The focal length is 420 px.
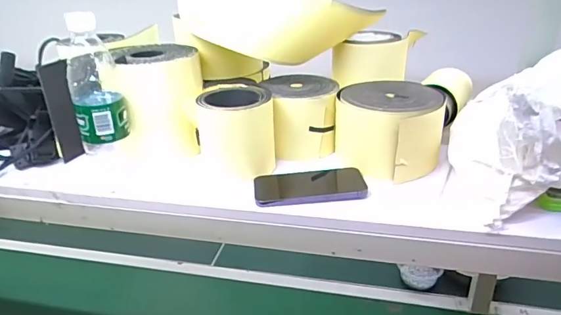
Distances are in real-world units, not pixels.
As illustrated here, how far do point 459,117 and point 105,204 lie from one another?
52.4 cm

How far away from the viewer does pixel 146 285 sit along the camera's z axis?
1.521 metres

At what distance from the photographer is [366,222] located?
54.2cm

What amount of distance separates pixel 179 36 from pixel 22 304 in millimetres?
875

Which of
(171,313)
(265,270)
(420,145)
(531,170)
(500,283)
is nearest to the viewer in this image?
(531,170)

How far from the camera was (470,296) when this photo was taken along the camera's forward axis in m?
0.998

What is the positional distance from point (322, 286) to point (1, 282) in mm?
1076

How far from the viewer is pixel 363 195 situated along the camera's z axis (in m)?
0.542

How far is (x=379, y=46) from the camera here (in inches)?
25.19

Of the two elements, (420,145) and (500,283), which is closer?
(420,145)

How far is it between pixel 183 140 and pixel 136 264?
70.1 cm

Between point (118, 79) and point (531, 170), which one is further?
point (118, 79)

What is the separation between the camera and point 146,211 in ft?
1.942

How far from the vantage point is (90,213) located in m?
0.584

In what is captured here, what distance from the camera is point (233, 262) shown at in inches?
47.91

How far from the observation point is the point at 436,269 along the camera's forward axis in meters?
1.066

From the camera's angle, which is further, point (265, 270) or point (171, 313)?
point (171, 313)

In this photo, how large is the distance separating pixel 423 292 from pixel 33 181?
864mm

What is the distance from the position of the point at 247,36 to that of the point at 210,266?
736 millimetres

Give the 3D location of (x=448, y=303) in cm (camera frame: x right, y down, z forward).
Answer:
(40.3, 35.0, 101.7)

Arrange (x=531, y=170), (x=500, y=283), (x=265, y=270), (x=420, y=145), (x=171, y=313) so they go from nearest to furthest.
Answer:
(x=531, y=170)
(x=420, y=145)
(x=500, y=283)
(x=265, y=270)
(x=171, y=313)

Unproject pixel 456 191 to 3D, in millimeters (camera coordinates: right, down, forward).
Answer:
(226, 44, 546)

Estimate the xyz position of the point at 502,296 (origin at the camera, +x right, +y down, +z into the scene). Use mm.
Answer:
(534, 336, 1023)
